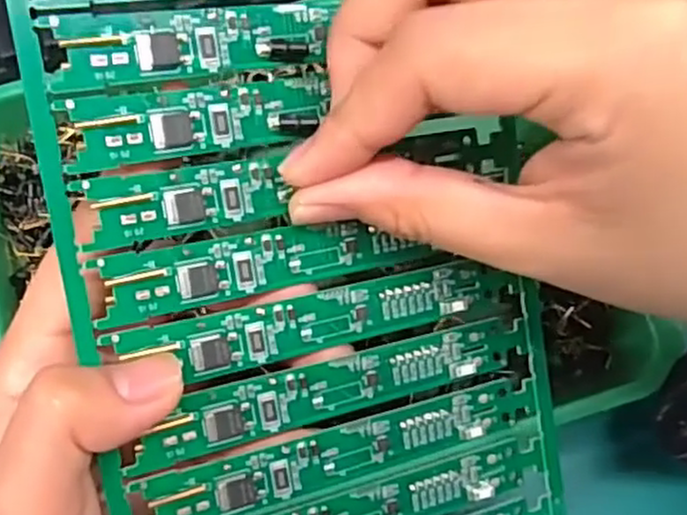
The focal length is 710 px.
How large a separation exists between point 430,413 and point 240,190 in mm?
76

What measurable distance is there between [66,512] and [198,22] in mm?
107

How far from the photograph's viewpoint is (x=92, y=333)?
0.479 ft

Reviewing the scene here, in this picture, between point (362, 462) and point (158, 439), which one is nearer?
point (158, 439)

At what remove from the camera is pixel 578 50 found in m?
0.122

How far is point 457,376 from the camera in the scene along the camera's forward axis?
0.611 feet

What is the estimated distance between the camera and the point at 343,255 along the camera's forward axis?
0.173 metres

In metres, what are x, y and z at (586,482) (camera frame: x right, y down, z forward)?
(0.081, 0.076, 0.246)

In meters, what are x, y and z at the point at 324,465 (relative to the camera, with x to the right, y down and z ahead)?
(-0.005, 0.051, 0.170)

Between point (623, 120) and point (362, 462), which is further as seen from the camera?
point (362, 462)

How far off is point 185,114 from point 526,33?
0.234ft

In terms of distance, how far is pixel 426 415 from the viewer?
18.4cm

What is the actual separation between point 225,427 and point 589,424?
147 mm

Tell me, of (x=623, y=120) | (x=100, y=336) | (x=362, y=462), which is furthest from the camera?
(x=362, y=462)

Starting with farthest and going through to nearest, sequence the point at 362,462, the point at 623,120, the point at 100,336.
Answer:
the point at 362,462 > the point at 100,336 > the point at 623,120

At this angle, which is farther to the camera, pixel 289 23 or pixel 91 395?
pixel 289 23

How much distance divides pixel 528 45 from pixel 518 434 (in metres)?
0.113

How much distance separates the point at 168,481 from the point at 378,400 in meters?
0.055

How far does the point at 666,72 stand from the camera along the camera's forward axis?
12.0 centimetres

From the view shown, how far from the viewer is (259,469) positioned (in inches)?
6.42

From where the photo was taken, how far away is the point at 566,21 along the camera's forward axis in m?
0.122

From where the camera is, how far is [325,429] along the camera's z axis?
17.1cm

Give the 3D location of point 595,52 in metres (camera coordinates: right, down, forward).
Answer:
(0.040, -0.033, 0.121)
